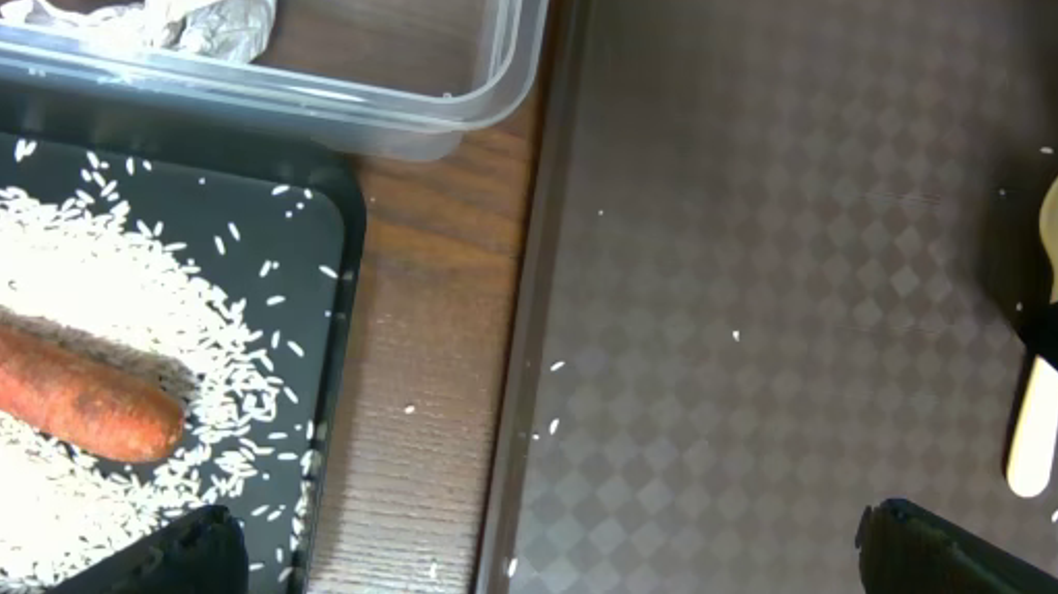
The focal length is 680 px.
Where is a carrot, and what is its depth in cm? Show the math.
Position in the image: (83, 402)
Edges: (10, 415), (41, 340)
Apparent span = √((41 − 10)² + (415 − 340)²) = 81 px
Real span ≈ 2.5 cm
Depth = focal length × real span ÷ apparent span = 680 × 2.5 ÷ 81 = 21.0 cm
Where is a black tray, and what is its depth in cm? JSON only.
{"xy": [222, 164], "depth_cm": 24.4}
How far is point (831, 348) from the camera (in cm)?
29.6
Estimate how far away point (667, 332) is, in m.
0.280
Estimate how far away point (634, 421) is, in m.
0.277
